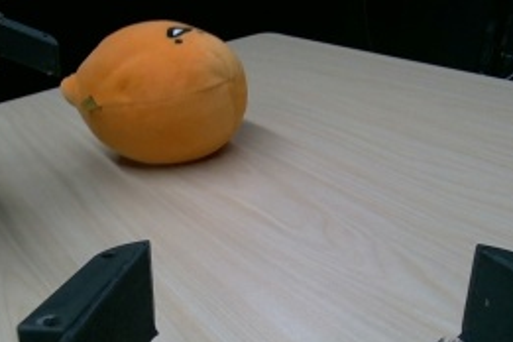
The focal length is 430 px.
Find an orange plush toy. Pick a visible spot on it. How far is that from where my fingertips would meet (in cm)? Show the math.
Where the fingertips would meet: pixel (300, 258), depth ≈ 11.2 cm
Orange plush toy: pixel (156, 89), depth ≈ 31.7 cm
Forward = object depth - fingertip depth = 31.7 - 11.2 = 20.5 cm
Right of the fingertips ≈ -9.1 cm
Down from the fingertips ≈ -11.4 cm
Total distance = √(forward² + right² + down²) = √(20.5² + (-9.1)² + (-11.4)²) = 25.2 cm
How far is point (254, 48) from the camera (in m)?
0.678
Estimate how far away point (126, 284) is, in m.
0.083
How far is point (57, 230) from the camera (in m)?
0.306
